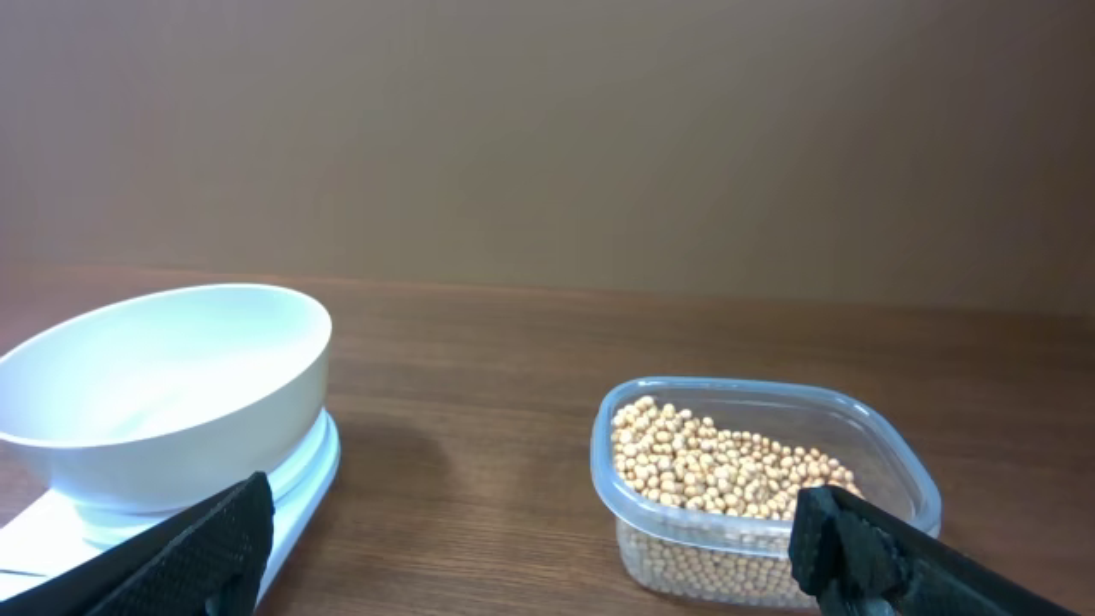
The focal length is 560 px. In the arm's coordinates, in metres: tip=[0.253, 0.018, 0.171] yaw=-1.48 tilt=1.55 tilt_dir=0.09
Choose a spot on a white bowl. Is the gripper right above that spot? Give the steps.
White bowl: at (161, 394)
Going straight down, the gripper lands: below the picture
Error right in the picture ≈ -0.244 m
Error up in the picture ≈ 0.225 m
Picture right, in the arm's axes = (cos(yaw), sin(yaw)) = (cos(-1.48), sin(-1.48)) = (0.091, -0.996)
Picture up, in the arm's axes = (-sin(yaw), cos(yaw)) = (0.996, 0.091)
Move = error right × picture right + error up × picture up = -0.244 × (0.091, -0.996) + 0.225 × (0.996, 0.091) = (0.202, 0.263) m
Goal = tip + move = (0.253, 0.018) + (0.202, 0.263) = (0.455, 0.281) m
Length of the move = √(0.202² + 0.263²) = 0.332 m
Lined up (within 0.02 m)? 0.332 ≥ 0.02, so no
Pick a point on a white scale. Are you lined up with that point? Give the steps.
White scale: at (55, 536)
Going straight down, the gripper lands: below the picture
Error right in the picture ≈ -0.250 m
Error up in the picture ≈ 0.135 m
Picture right, in the arm's axes = (cos(yaw), sin(yaw)) = (cos(-1.48), sin(-1.48)) = (0.091, -0.996)
Picture up, in the arm's axes = (-sin(yaw), cos(yaw)) = (0.996, 0.091)
Move = error right × picture right + error up × picture up = -0.250 × (0.091, -0.996) + 0.135 × (0.996, 0.091) = (0.112, 0.261) m
Goal = tip + move = (0.253, 0.018) + (0.112, 0.261) = (0.365, 0.279) m
Length of the move = √(0.112² + 0.261²) = 0.284 m
Lined up (within 0.02 m)? 0.284 ≥ 0.02, so no
